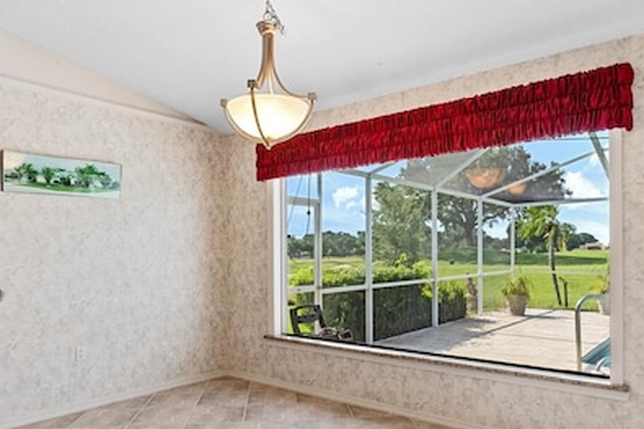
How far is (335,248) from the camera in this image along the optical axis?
4.47 meters

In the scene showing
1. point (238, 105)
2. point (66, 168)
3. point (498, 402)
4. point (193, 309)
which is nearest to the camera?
point (238, 105)

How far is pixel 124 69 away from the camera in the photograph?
3785 millimetres

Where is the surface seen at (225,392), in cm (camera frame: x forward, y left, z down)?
(404, 82, 151)

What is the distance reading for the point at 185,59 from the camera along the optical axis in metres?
3.54

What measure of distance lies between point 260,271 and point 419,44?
2.33m

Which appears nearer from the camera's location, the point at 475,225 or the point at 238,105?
the point at 238,105

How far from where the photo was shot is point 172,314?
4.25 metres

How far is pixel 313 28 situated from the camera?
3.06 meters

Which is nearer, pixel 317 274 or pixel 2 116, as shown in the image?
pixel 2 116

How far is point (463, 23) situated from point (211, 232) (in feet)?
9.29

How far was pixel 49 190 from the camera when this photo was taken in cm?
359

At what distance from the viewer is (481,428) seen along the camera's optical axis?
10.0 ft

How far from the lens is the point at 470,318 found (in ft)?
12.5

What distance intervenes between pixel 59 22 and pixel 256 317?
2685 mm

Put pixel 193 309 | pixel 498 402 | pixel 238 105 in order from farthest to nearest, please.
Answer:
pixel 193 309 → pixel 498 402 → pixel 238 105

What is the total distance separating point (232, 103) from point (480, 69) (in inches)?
70.0

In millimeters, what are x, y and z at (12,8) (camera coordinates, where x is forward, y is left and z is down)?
(3156, 1922, -1260)

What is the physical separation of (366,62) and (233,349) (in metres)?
2.82

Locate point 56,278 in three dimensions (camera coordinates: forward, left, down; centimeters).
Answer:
(358, 196, 48)

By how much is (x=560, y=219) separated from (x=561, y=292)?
496mm

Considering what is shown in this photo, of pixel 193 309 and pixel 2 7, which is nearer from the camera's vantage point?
pixel 2 7

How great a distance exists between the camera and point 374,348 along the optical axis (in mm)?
3754
